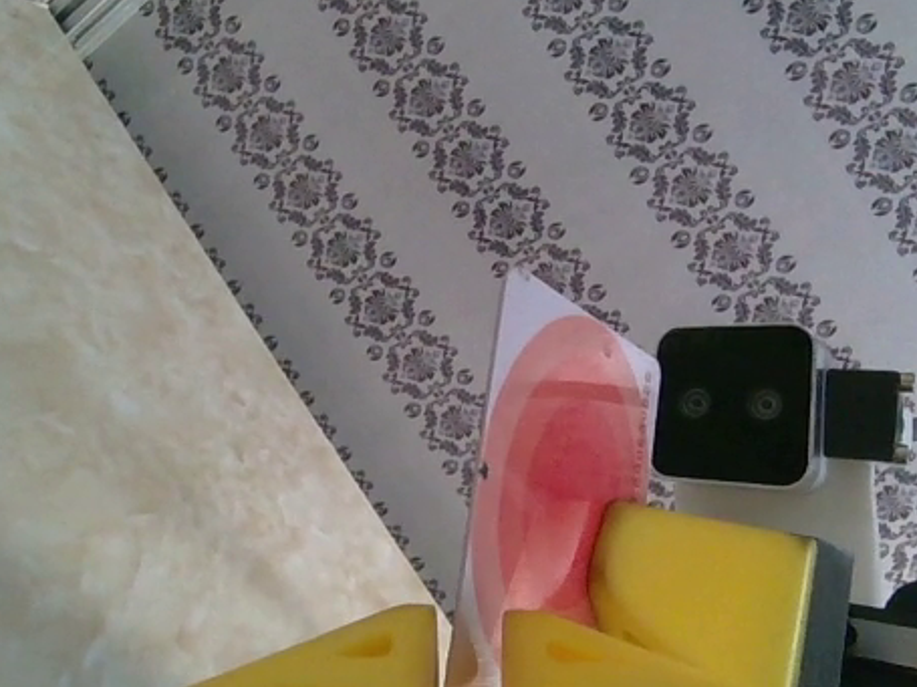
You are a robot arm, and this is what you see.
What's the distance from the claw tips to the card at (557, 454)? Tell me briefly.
My estimate: 1 in.

